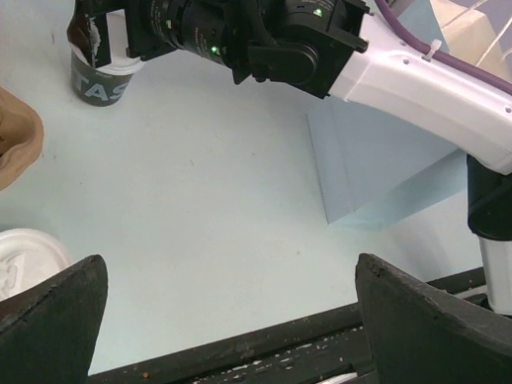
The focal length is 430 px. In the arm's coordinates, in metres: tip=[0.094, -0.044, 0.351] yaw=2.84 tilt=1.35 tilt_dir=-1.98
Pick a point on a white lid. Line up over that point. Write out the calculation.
White lid: pixel (22, 255)
Where the gripper would land: (90, 362)
Gap right in the picture ≈ -0.082 m
Gap up in the picture ≈ 0.094 m
Picture right, in the arm's axes = (cos(yaw), sin(yaw)) = (cos(2.84), sin(2.84)) = (-0.955, 0.297)
Picture up, in the arm's axes = (-sin(yaw), cos(yaw)) = (-0.297, -0.955)
Move = gap right · picture right + gap up · picture up = -0.082 · (-0.955, 0.297) + 0.094 · (-0.297, -0.955) = (0.050, -0.114) m
Goal = tip + move = (0.094, -0.044) + (0.050, -0.114) = (0.144, -0.158) m
Distance to move = √(0.050² + (-0.114)²) = 0.124 m
Already lined up (within 0.02 m)? 0.124 ≥ 0.02, so no
